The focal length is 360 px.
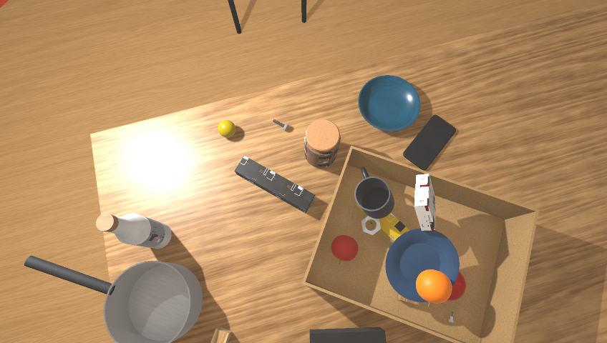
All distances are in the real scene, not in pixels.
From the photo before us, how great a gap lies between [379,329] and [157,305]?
1.577ft

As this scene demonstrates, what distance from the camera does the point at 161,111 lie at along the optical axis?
191.4 cm

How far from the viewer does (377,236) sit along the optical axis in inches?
32.34

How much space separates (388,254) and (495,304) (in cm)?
25.7

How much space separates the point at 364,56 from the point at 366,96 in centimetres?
119.7

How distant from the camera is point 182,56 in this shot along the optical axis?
6.582ft

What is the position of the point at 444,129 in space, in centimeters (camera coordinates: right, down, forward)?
(35.1, -10.4, 88.7)

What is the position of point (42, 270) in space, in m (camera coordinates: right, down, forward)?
(-0.509, 0.193, 0.694)

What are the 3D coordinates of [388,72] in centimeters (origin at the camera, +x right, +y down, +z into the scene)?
(22.4, -26.2, 94.1)

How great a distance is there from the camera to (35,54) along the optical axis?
2.015 m

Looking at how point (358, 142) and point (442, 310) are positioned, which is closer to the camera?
point (442, 310)

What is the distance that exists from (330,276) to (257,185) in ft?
0.884

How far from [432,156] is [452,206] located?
0.419ft

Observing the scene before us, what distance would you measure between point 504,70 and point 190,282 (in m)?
0.935

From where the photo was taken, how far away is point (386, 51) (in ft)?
6.590

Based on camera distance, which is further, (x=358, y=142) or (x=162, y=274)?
(x=358, y=142)

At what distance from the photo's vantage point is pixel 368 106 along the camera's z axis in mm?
908

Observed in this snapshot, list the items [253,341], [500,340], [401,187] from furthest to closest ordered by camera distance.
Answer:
[401,187]
[253,341]
[500,340]

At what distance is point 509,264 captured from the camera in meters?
0.746

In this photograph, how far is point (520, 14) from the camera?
6.799 feet

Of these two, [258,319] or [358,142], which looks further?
[358,142]

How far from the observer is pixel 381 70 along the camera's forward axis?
0.943m

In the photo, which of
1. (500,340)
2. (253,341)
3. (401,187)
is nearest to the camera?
(500,340)
